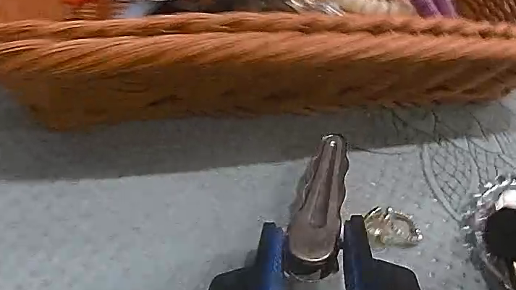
Judging by the image, which way, down or up, should the wicker basket at (x=257, y=62) go to reach the silver clip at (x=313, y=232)? -> down
Hey, can you tell me if the silver clip is wider than 40 millimeters? -> no
